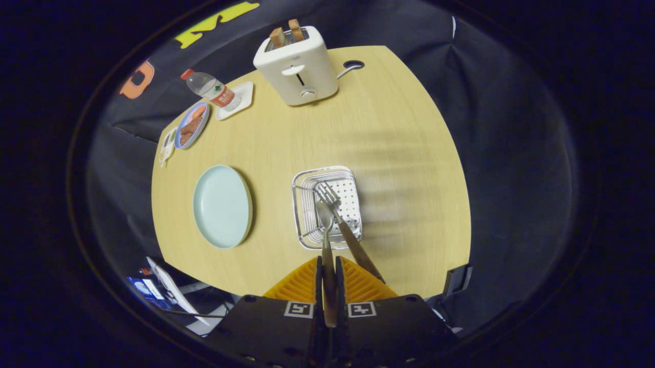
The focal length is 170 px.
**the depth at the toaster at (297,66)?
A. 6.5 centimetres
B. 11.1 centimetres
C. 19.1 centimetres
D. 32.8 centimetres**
C

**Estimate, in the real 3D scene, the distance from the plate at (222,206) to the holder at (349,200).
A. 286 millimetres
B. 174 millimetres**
A

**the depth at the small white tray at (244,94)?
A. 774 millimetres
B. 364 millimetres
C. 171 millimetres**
B

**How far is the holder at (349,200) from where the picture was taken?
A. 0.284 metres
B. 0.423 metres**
A

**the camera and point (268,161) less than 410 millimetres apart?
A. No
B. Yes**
B

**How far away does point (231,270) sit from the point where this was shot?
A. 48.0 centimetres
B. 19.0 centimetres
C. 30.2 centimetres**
C

